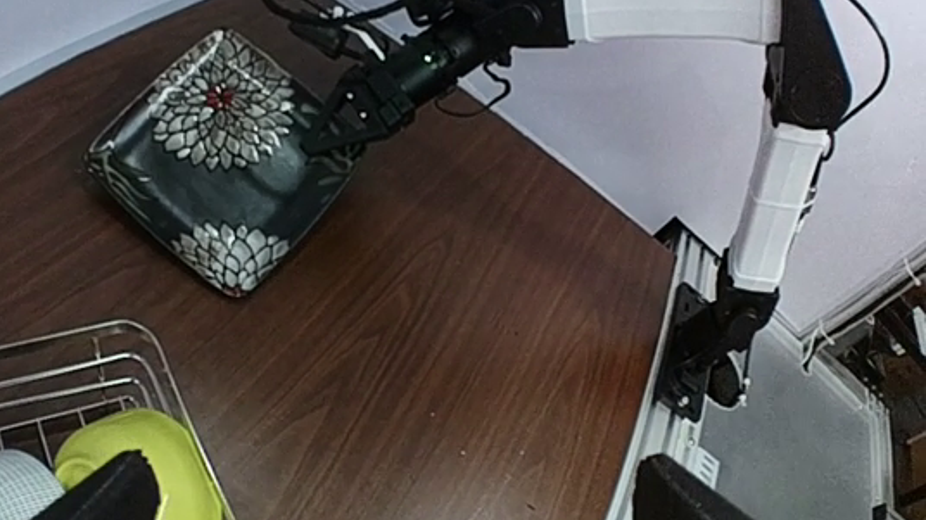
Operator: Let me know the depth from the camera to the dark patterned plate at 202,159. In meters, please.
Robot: 0.47 m.
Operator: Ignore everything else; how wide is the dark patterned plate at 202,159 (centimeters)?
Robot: 19 cm.
